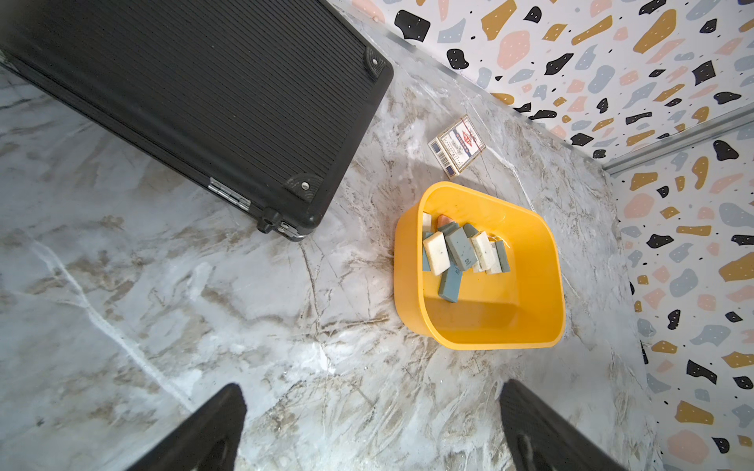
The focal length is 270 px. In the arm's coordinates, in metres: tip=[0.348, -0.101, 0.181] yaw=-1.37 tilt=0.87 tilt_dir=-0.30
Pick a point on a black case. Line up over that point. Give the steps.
Black case: at (242, 89)
Spot straight below the gripper: (281, 351)
Offset right in the image ≈ -0.056 m
Offset up in the image ≈ 0.186 m
Image right, in the arm's axes = (cos(yaw), sin(yaw)) = (cos(-1.37), sin(-1.37)) = (0.199, -0.980)
Image up, in the arm's axes = (-sin(yaw), cos(yaw)) = (0.980, 0.199)
Move = offset right × image right + offset up × image up = -0.056 × (0.199, -0.980) + 0.186 × (0.980, 0.199) = (0.171, 0.092) m
Goal = tip + move = (0.348, -0.101) + (0.171, 0.092) = (0.519, -0.009) m
Distance to move = √(0.171² + 0.092²) = 0.194 m
Already lined up (within 0.02 m)? 0.194 ≥ 0.02, so no
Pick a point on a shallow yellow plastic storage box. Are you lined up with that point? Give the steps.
Shallow yellow plastic storage box: at (509, 309)
Spot straight below the gripper: (281, 351)
Offset right in the image ≈ 0.316 m
Offset up in the image ≈ 0.037 m
Image right, in the arm's axes = (cos(yaw), sin(yaw)) = (cos(-1.37), sin(-1.37)) = (0.199, -0.980)
Image up, in the arm's axes = (-sin(yaw), cos(yaw)) = (0.980, 0.199)
Move = offset right × image right + offset up × image up = 0.316 × (0.199, -0.980) + 0.037 × (0.980, 0.199) = (0.099, -0.302) m
Goal = tip + move = (0.348, -0.101) + (0.099, -0.302) = (0.447, -0.403) m
Distance to move = √(0.099² + (-0.302)²) = 0.318 m
Lined up (within 0.02 m)? 0.318 ≥ 0.02, so no
